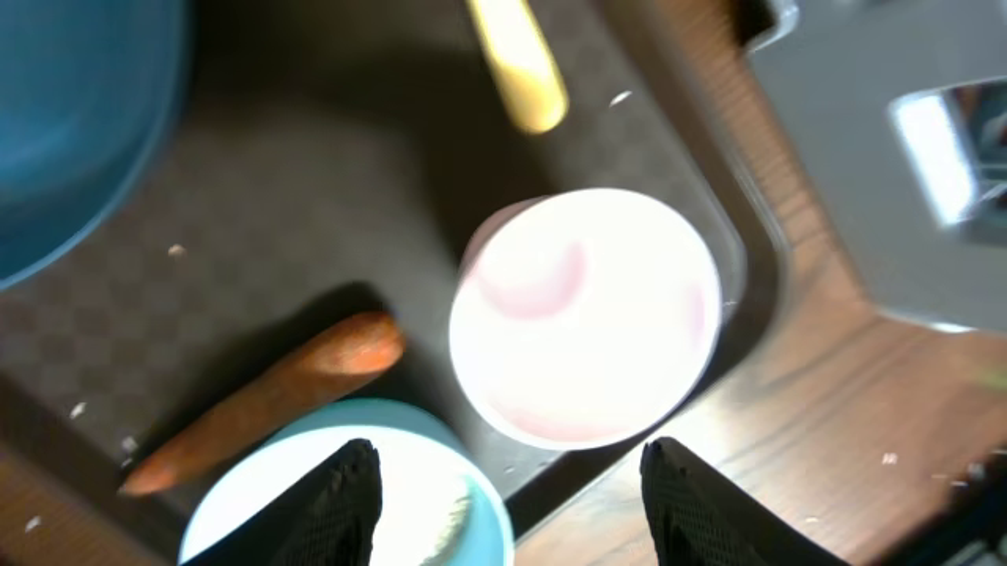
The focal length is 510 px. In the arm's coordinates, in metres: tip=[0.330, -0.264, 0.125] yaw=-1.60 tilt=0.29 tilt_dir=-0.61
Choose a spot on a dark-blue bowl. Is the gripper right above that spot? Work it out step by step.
Dark-blue bowl: at (92, 52)
Going straight down, the gripper lands at: (476, 372)
Error right in the picture ≈ -0.126 m
Error up in the picture ≈ 0.093 m
Picture right, in the arm's axes = (cos(yaw), sin(yaw)) = (cos(-1.60), sin(-1.60)) = (-0.029, -1.000)
Picture up, in the arm's axes = (-sin(yaw), cos(yaw)) = (1.000, -0.029)
Move = error right * picture right + error up * picture up = -0.126 * (-0.029, -1.000) + 0.093 * (1.000, -0.029) = (0.097, 0.123) m
New position = tip + move = (0.330, -0.264) + (0.097, 0.123) = (0.427, -0.141) m
Length of the move = sqrt(0.097^2 + 0.123^2) = 0.157 m
Lined up (within 0.02 m)? 0.157 >= 0.02, so no
